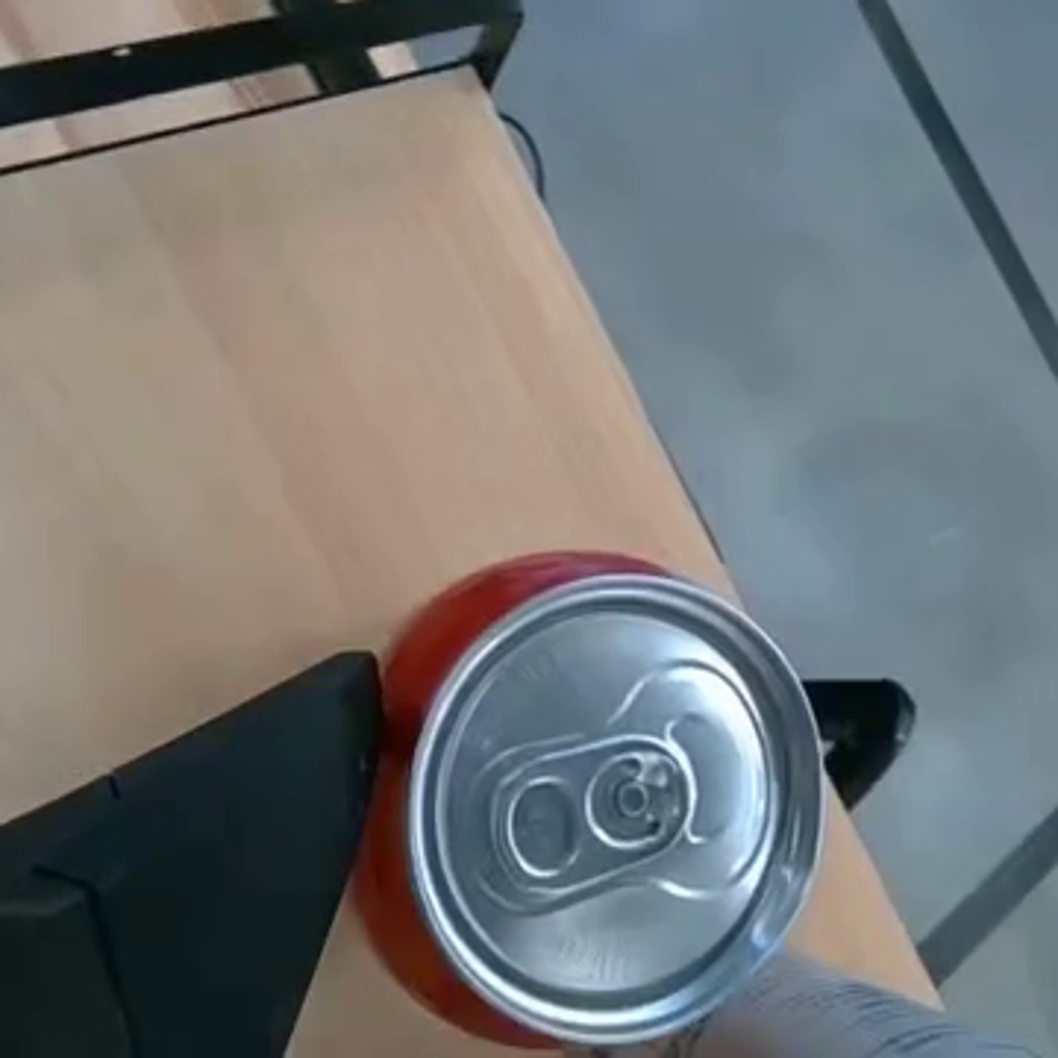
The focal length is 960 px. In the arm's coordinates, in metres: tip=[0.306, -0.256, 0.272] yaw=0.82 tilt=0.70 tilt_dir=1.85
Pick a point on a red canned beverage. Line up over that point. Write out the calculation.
Red canned beverage: at (603, 809)
Going straight down, the gripper lands at: (718, 694)
Offset right in the picture ≈ -0.015 m
Offset up in the picture ≈ -0.014 m
Picture right, in the arm's axes = (cos(yaw), sin(yaw)) = (cos(0.82), sin(0.82)) = (0.682, 0.731)
Picture up, in the arm's axes = (-sin(yaw), cos(yaw)) = (-0.731, 0.682)
Move = offset right × picture right + offset up × picture up = -0.015 × (0.682, 0.731) + (-0.014) × (-0.731, 0.682) = (0.000, -0.021) m
New position = tip + move = (0.306, -0.256) + (0.000, -0.021) = (0.306, -0.277) m
Distance to move = √(0.000² + (-0.021)²) = 0.021 m
Already lined up (within 0.02 m)? 0.021 ≥ 0.02, so no
